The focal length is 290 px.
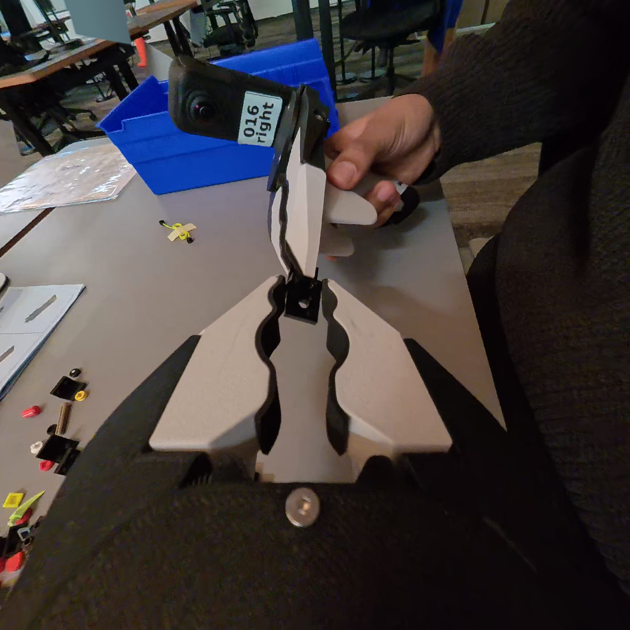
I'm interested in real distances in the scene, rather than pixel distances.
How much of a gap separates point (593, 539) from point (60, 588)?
200 mm

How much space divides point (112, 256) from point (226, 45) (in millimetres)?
3786

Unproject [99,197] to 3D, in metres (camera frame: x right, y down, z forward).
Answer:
(-0.344, -0.188, 0.452)

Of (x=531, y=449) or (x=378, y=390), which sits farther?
(x=531, y=449)

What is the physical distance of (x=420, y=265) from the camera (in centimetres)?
26.9

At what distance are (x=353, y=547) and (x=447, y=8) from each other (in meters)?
2.588

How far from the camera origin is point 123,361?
0.831 feet

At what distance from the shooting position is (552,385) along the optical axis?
0.526 ft

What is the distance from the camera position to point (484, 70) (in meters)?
0.227

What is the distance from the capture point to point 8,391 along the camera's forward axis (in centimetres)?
25.2

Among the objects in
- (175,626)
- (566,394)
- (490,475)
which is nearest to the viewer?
(175,626)

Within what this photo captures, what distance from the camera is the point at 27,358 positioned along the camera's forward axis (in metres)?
0.268

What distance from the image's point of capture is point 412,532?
0.049 metres

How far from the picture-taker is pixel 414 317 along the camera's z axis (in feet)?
0.776

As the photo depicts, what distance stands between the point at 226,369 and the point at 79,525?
41mm

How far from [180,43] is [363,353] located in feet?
15.059

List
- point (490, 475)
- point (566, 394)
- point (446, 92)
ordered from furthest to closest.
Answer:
point (446, 92), point (566, 394), point (490, 475)

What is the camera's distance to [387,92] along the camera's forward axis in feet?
7.006

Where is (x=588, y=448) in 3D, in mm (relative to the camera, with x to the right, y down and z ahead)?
(128, 62, 142)

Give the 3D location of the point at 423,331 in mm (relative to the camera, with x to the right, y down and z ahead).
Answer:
(83, 13, 228)

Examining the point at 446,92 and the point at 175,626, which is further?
the point at 446,92

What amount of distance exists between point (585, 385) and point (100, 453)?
198 millimetres

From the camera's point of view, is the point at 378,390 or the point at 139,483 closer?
the point at 139,483
